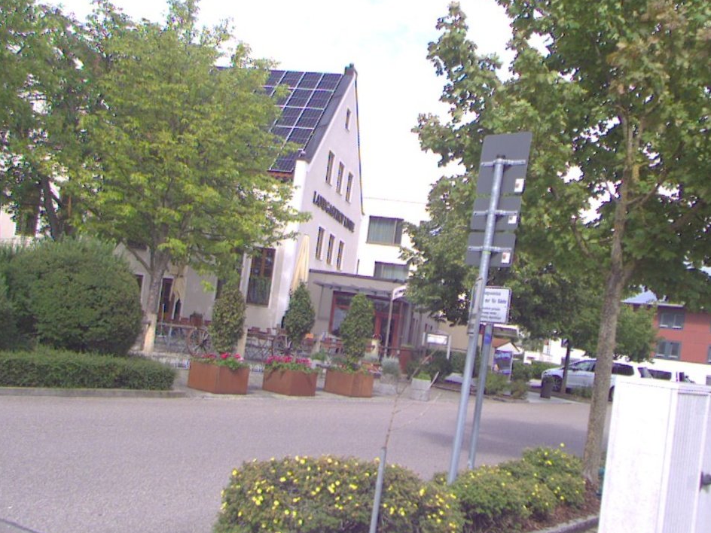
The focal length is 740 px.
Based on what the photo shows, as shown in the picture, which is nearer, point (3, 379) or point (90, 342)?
point (3, 379)

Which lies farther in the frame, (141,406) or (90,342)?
(90,342)

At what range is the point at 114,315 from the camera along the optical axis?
11.7m

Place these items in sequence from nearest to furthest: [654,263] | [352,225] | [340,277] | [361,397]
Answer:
[654,263] < [361,397] < [340,277] < [352,225]

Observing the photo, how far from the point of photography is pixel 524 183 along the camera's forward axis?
5.19 meters

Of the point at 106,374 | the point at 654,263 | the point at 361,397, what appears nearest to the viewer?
the point at 654,263

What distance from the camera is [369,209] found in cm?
5100

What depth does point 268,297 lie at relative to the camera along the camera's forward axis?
1271 inches

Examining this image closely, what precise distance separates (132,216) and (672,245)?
44.4 ft

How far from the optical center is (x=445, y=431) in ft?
39.7

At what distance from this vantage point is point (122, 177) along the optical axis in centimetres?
1885

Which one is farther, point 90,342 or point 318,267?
point 318,267

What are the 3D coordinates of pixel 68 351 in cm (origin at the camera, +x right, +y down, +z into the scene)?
(-443, 127, 1153)

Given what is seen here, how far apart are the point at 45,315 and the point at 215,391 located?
11.4ft

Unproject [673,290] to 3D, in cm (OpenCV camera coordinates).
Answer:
(348, 25, 805)

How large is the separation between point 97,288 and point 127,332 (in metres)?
0.82

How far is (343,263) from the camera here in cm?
4058

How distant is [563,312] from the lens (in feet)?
74.8

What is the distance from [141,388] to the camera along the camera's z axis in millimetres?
11958

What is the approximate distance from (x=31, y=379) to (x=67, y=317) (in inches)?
45.8

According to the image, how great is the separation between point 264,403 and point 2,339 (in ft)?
14.6

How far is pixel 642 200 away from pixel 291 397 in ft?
28.9

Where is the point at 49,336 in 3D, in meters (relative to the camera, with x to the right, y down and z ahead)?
(-4.63, 1.03, 11.32)
